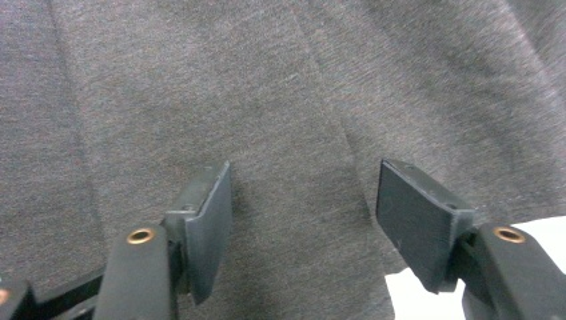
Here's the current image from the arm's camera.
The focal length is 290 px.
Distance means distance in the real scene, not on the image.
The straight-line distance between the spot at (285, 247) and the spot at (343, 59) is 89 mm.
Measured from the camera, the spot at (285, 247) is 124 mm away.
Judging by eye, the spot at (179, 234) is 66 mm from the camera.
